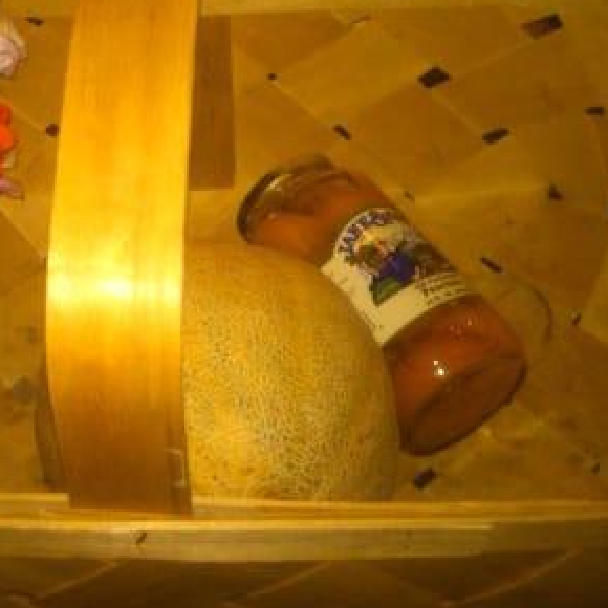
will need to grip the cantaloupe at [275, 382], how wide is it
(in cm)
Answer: 17 cm.
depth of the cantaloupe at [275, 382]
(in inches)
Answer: 29 in.
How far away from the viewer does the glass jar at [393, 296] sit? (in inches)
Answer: 32 in.
